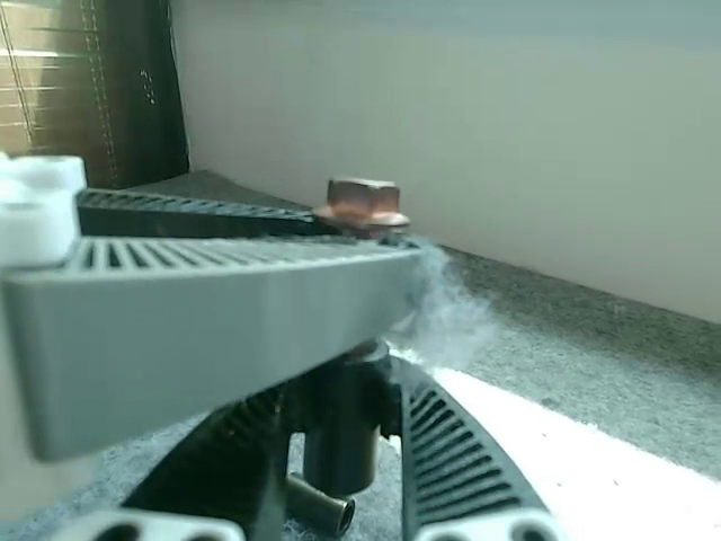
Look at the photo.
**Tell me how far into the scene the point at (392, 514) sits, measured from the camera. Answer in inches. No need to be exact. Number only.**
10

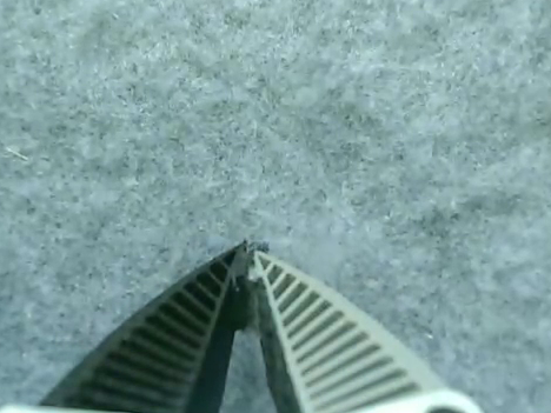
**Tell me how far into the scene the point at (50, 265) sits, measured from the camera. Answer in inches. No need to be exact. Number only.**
5

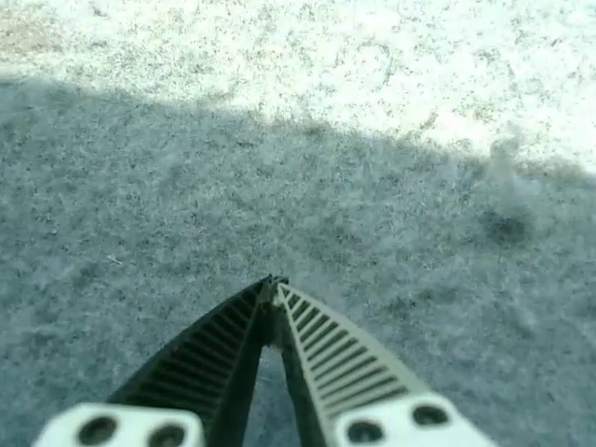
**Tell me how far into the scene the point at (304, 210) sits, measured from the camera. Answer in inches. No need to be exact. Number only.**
7

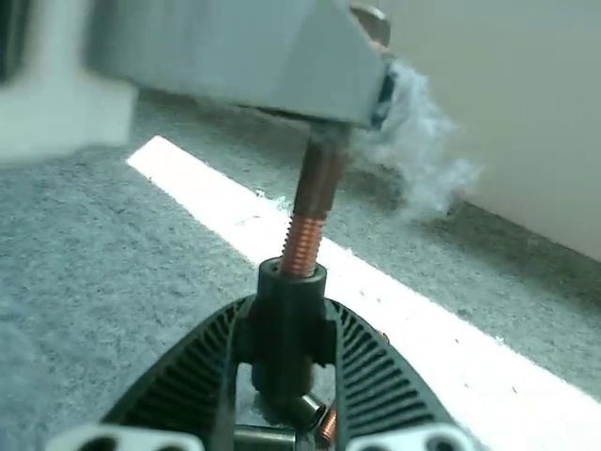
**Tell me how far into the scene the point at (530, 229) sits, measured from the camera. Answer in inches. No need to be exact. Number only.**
17

